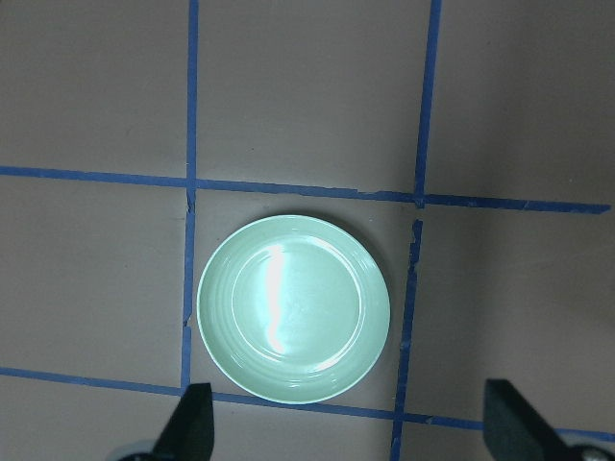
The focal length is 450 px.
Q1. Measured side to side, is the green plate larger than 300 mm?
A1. nope

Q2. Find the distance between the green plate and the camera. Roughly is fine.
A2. That's 488 mm.

